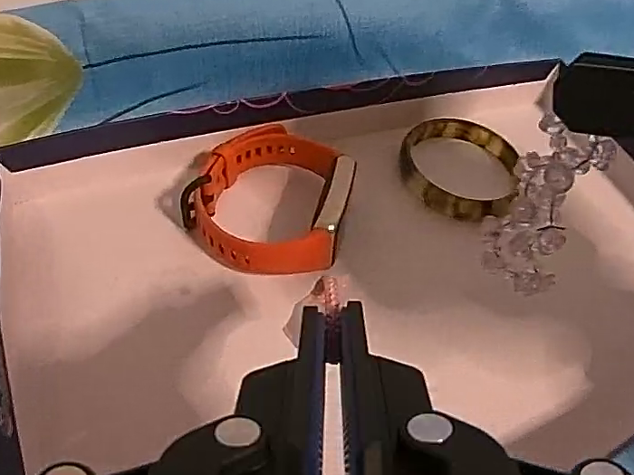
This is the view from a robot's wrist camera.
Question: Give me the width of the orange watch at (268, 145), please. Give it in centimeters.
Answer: 5.9 cm.

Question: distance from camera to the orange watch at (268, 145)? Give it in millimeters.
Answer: 238 mm.

